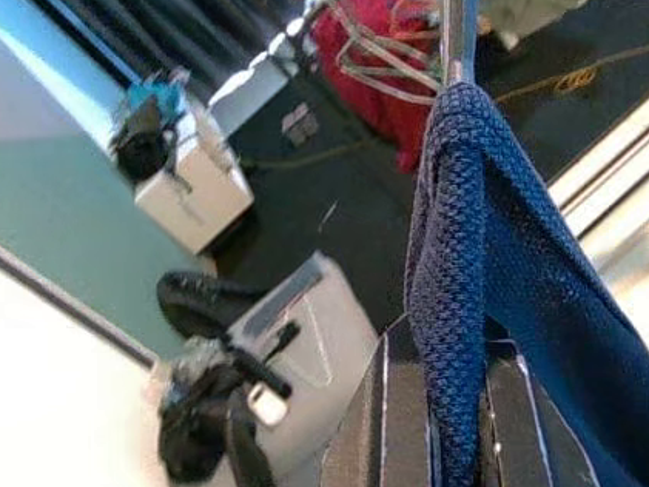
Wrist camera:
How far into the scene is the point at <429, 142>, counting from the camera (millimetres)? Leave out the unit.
88
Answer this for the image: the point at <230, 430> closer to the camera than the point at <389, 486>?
nope
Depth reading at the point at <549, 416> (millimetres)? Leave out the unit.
71
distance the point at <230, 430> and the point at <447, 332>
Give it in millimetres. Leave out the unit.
1194
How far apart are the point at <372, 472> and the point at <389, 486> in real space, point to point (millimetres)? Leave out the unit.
3
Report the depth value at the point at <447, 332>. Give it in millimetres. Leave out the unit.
76
